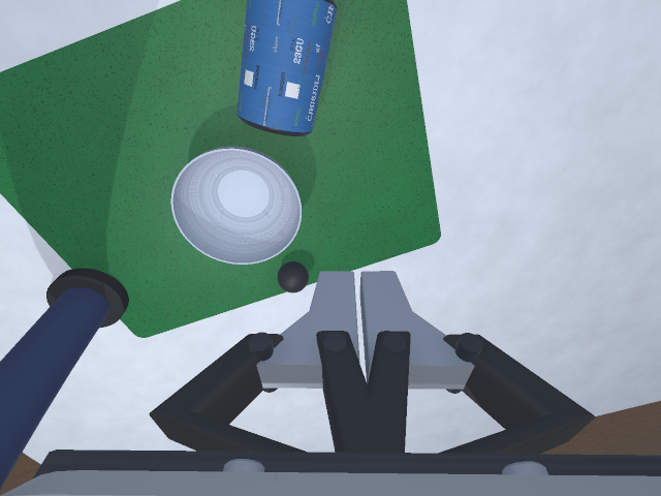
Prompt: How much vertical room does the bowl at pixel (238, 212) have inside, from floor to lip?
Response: 2.0 inches

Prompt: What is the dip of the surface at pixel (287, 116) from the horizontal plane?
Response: 15 degrees

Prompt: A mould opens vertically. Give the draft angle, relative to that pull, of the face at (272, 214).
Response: 55 degrees

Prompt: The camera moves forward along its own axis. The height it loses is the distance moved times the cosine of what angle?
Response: 32 degrees

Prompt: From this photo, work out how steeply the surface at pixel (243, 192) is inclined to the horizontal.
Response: 0 degrees

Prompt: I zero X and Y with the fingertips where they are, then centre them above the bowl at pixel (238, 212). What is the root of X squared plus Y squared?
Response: 4.8 inches

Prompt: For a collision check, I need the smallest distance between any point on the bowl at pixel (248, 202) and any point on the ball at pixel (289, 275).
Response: 1.6 inches

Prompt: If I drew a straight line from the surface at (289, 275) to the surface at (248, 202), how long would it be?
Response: 4.1 inches

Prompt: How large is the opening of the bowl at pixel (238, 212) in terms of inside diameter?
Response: 5.2 inches

